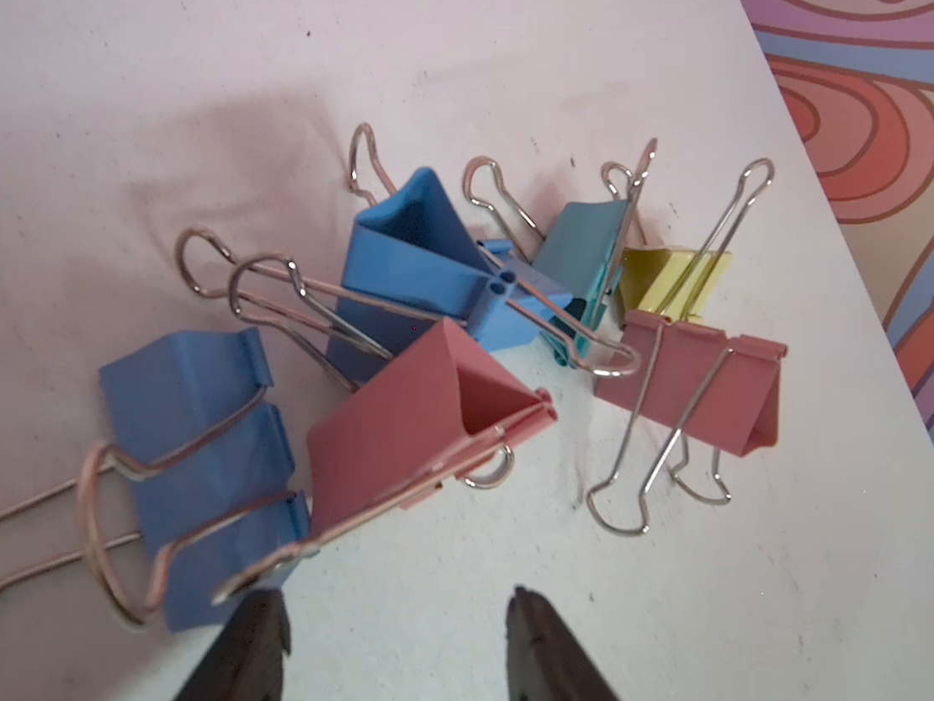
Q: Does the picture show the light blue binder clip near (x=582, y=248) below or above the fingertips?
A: above
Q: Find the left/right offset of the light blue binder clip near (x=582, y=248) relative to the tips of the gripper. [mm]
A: right 65 mm
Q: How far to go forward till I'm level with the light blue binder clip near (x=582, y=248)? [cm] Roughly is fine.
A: 12 cm
